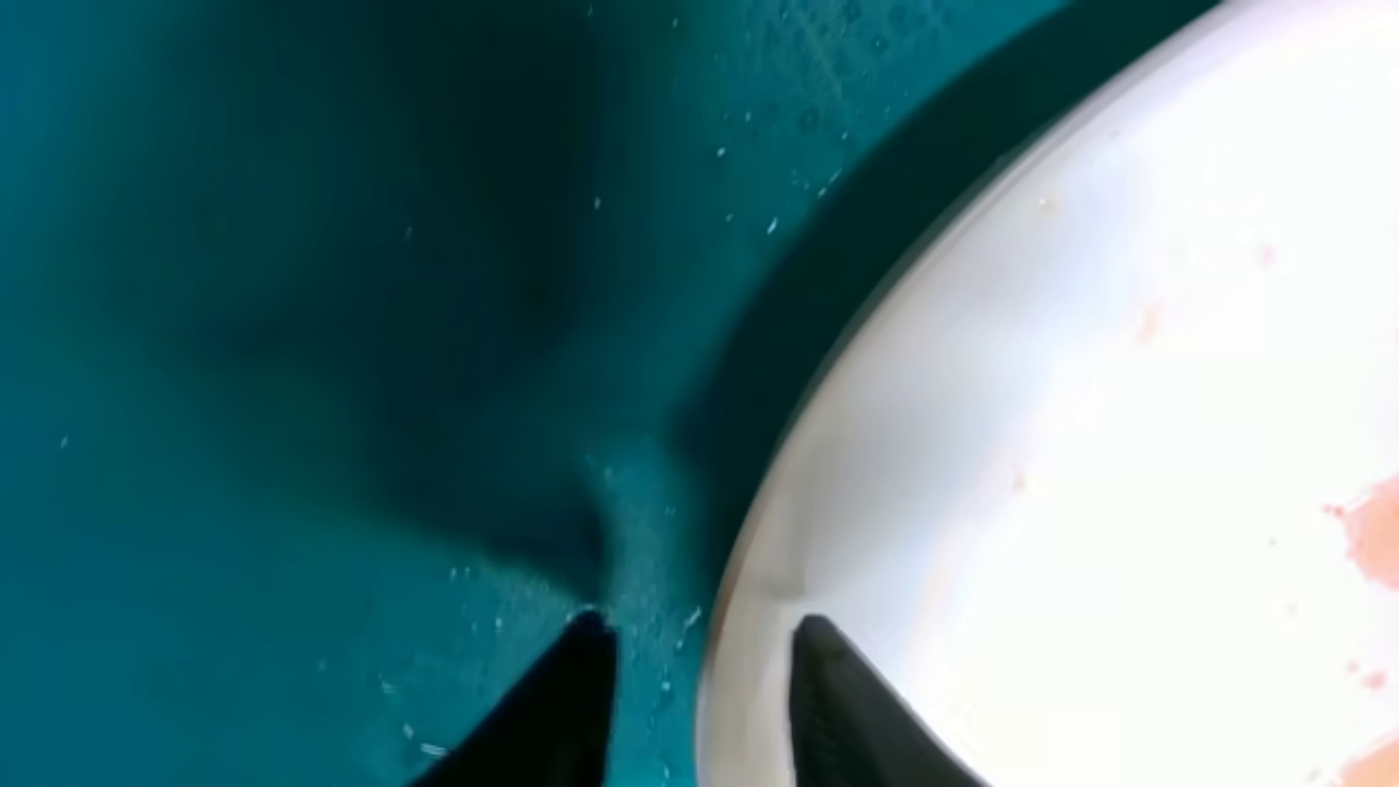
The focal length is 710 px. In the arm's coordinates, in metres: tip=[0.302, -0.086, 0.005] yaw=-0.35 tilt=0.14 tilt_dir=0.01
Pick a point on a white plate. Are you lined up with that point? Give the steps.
White plate: at (1076, 510)
Going straight down, the gripper lands at: (689, 604)
Offset right in the image ≈ 0.056 m
Offset up in the image ≈ 0.014 m
Image right, in the arm's axes = (cos(yaw), sin(yaw)) = (cos(-0.35), sin(-0.35)) = (0.939, -0.343)
Image up, in the arm's axes = (-sin(yaw), cos(yaw)) = (0.343, 0.939)
Move = offset right · image right + offset up · image up = 0.056 · (0.939, -0.343) + 0.014 · (0.343, 0.939) = (0.057, -0.006) m
Target = tip + move = (0.302, -0.086) + (0.057, -0.006) = (0.359, -0.092) m
Length of the move = √(0.057² + (-0.006)²) = 0.057 m
Lined up (within 0.02 m)? 0.057 ≥ 0.02, so no
